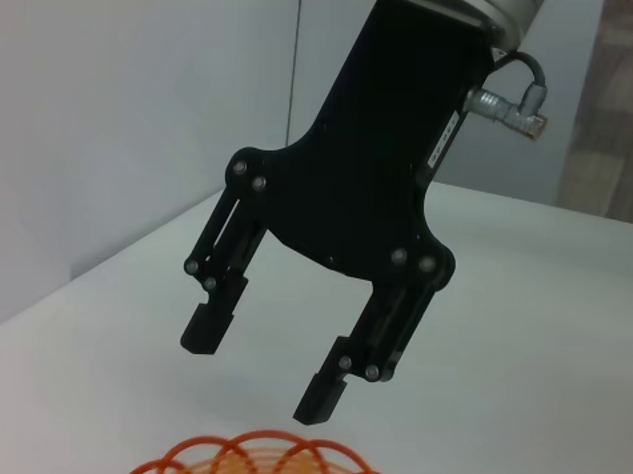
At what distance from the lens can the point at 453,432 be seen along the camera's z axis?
475 millimetres

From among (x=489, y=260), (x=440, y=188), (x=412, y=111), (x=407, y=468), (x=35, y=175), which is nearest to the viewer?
(x=412, y=111)

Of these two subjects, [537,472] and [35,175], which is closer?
[537,472]

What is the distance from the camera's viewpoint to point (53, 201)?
559mm

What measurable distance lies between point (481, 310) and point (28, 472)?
0.341 meters

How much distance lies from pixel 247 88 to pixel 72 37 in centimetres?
27.4

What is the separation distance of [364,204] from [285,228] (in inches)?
1.07

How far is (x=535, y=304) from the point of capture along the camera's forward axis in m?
0.628

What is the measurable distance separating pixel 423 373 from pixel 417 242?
0.285m

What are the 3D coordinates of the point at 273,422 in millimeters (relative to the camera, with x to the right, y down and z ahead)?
(-25, 107, 467)

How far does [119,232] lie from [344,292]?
187 mm

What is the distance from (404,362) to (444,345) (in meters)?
0.040

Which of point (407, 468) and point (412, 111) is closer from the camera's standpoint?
point (412, 111)

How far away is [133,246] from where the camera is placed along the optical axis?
66.3 cm

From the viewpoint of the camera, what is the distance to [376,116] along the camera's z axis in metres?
0.258

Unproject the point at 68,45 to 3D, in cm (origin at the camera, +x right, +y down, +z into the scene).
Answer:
(-16.4, -12.6, 53.3)

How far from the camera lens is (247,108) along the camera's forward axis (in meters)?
0.802

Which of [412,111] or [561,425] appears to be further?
[561,425]

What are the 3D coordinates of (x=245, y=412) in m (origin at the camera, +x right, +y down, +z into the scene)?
(-0.041, 0.103, 0.474)

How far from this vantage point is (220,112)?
753 mm

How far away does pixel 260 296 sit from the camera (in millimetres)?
605

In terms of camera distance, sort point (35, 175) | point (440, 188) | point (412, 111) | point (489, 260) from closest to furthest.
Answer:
point (412, 111) < point (35, 175) < point (489, 260) < point (440, 188)

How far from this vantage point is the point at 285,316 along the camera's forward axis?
581 millimetres
